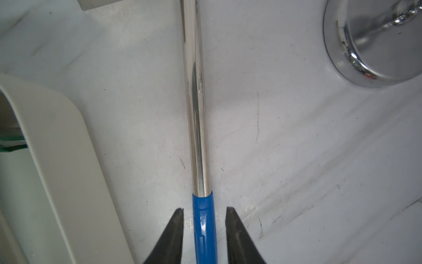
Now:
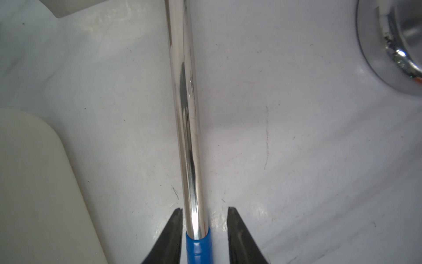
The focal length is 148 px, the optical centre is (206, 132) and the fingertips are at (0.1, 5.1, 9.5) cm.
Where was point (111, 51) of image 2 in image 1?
[130, 41]
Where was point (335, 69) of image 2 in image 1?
[308, 65]
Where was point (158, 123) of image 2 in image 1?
[169, 103]
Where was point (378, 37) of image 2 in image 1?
[338, 43]
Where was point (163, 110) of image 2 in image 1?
[174, 93]
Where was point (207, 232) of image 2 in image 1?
[210, 193]
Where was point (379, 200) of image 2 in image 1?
[341, 167]
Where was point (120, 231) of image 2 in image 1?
[133, 198]
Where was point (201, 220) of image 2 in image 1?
[205, 183]
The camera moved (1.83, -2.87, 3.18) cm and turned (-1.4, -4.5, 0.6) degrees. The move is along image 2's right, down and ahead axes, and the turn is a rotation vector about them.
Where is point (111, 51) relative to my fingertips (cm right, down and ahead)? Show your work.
In image 1: (130, 41)
Lens distortion: small
Without the rotation = (130, 41) rotated by (1.4, 4.5, -0.6) degrees = (142, 40)
Parallax in x = 142 − 111 = 31 px
Pixels from centre = 142 − 206 = -64 px
Depth = (focal length × move right − pixels from centre × move ahead) ÷ parallax = (148 × 1.83 − (-64) × 3.18) ÷ 31 = (270.84 − (-203.52)) ÷ 31 = 474.36 ÷ 31 = 15.3 cm
Right of the camera ≈ -9.8 cm
Down from the camera ≈ -7.7 cm
From the fingertips = (right, down, depth) − fingertips = (-9.8, -7.7, 15.3) − (0.1, 5.1, 9.5) = (-9.9, -12.8, 5.8) cm
Between the fingers? no
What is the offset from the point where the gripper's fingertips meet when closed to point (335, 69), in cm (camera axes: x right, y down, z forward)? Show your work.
In image 1: (308, 65)
Lens distortion: small, but non-square pixels can throw off triangulation
Depth by eye ≈ 14.8 cm
Right of the camera ≈ 13.0 cm
Down from the camera ≈ -5.8 cm
From the fingertips = (right, down, depth) − fingertips = (13.0, -5.8, 14.8) − (0.1, 5.1, 9.5) = (12.9, -10.9, 5.3) cm
Between the fingers? no
